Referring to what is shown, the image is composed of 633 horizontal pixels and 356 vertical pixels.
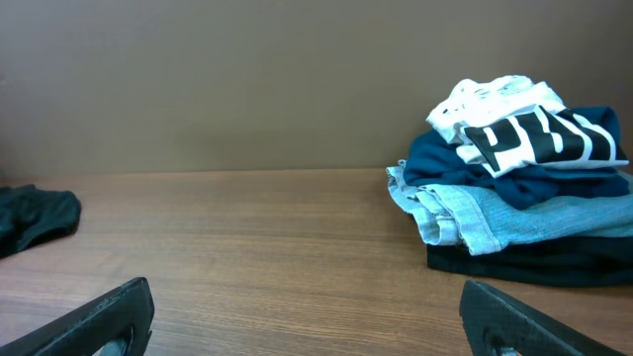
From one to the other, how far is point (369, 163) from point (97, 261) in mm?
476

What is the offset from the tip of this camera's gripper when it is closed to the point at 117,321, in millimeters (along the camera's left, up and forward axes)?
(47, 0, -18)

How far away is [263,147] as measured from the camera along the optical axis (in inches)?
25.83

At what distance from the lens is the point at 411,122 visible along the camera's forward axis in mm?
572

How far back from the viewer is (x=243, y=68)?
0.581 metres

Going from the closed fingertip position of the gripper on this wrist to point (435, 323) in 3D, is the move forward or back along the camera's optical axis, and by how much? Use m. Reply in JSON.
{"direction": "forward", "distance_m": 0.205}

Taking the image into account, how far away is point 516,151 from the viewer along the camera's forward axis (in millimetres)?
345

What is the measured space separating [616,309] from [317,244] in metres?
0.305

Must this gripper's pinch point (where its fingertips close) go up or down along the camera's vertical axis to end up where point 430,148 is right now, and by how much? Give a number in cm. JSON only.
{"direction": "up", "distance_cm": 7.2}

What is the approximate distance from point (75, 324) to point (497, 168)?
37.9 cm

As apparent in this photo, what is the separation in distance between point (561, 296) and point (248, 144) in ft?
1.786

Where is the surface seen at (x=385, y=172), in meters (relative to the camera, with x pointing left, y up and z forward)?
(-0.134, 0.008, 0.598)

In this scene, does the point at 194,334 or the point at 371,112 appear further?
the point at 371,112

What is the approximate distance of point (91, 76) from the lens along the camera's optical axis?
2.131 ft

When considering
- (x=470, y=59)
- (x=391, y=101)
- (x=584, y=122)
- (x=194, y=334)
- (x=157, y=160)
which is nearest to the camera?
(x=194, y=334)

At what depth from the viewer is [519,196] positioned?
1.130 ft

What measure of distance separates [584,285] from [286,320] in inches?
11.61

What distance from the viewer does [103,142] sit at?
0.731 m

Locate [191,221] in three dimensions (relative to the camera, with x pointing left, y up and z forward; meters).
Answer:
(0.200, -0.072, 0.525)

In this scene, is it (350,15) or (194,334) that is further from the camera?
(350,15)

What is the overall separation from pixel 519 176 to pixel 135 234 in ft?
1.773

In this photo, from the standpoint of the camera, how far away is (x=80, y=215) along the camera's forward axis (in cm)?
59.3

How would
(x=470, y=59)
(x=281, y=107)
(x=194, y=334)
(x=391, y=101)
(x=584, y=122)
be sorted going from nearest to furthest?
(x=194, y=334) < (x=584, y=122) < (x=470, y=59) < (x=391, y=101) < (x=281, y=107)

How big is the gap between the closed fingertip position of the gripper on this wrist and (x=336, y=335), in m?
0.237

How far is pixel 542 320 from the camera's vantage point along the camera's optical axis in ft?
0.222

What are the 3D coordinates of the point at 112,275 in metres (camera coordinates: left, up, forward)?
(0.266, -0.130, 0.421)

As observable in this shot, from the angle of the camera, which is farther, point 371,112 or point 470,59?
point 371,112
